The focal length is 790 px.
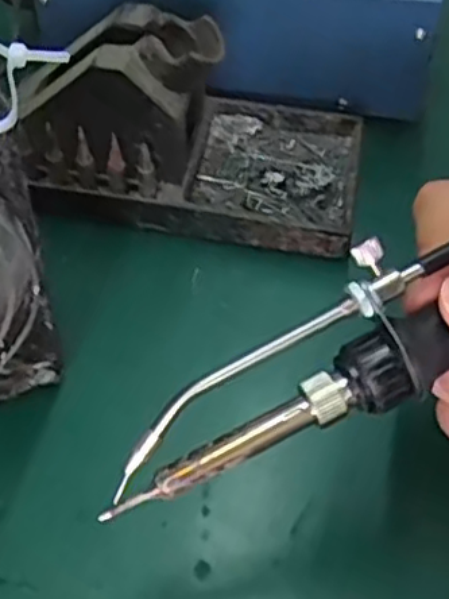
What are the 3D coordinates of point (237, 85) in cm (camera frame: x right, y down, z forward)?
(0.6, -10.1, 36.5)

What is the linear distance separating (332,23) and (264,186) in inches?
2.99

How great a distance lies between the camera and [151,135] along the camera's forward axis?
0.300m

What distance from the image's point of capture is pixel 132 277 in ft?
1.015

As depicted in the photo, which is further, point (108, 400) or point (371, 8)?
point (371, 8)

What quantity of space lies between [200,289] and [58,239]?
2.43 inches

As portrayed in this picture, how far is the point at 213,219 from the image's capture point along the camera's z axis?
1.020ft

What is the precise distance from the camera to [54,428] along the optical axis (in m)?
0.276

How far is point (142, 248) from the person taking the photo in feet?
1.044

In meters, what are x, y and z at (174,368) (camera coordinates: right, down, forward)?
(-0.019, 0.025, 0.298)

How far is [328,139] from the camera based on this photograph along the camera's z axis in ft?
1.155

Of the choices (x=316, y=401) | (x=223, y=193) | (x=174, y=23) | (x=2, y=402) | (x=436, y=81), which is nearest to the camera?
(x=316, y=401)

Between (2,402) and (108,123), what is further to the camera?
(108,123)

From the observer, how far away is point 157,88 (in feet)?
0.951

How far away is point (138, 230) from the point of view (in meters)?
0.322

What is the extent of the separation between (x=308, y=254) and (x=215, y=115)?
8.6cm

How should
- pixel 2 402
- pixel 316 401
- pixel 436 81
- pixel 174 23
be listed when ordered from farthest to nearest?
pixel 436 81, pixel 174 23, pixel 2 402, pixel 316 401

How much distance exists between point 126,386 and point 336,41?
0.172 metres

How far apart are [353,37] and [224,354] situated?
0.147 meters

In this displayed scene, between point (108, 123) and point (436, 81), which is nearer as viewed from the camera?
point (108, 123)

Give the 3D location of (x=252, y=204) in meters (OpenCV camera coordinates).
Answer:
(0.012, -0.040, 0.327)

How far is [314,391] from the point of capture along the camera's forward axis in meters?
0.205

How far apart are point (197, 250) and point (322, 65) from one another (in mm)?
106
